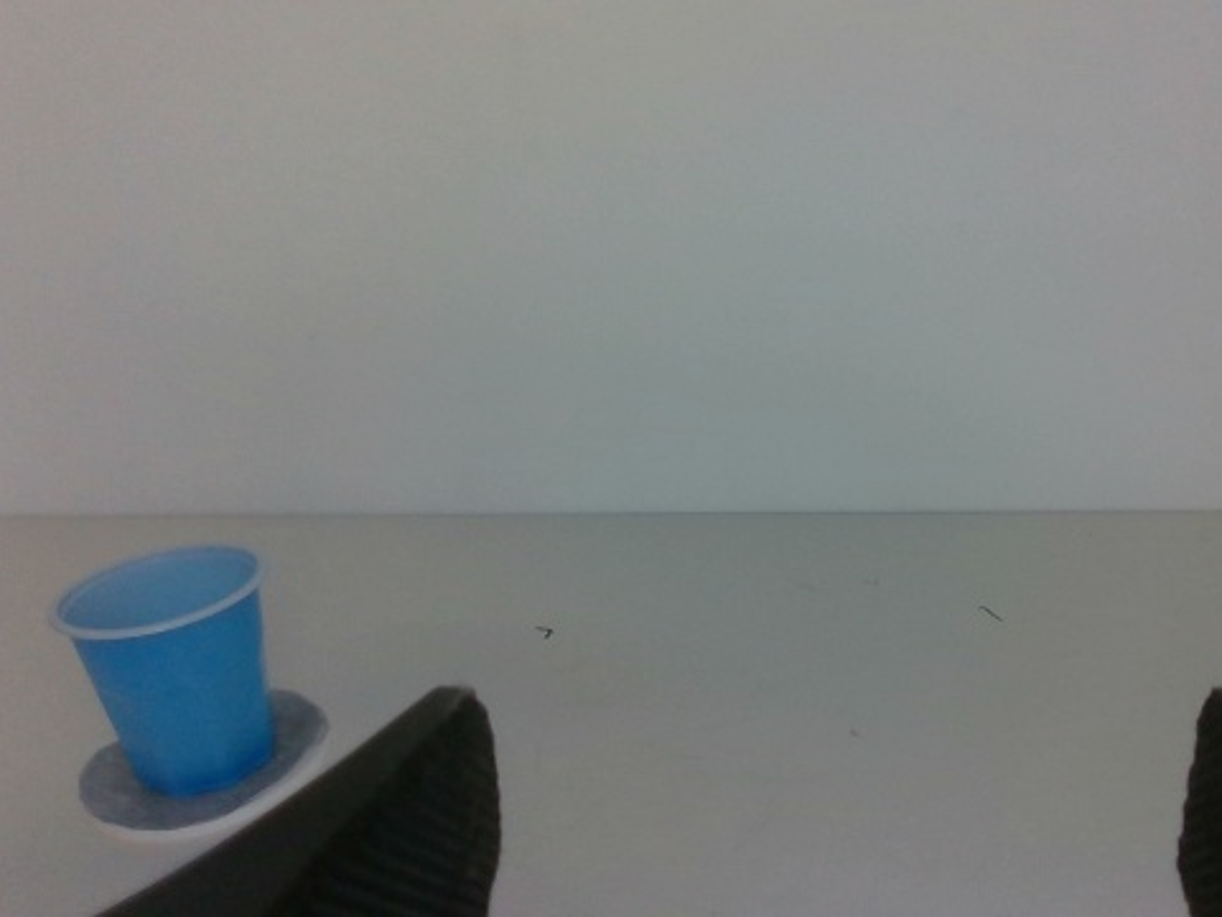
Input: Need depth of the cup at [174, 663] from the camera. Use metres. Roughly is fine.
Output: approximately 0.40 metres
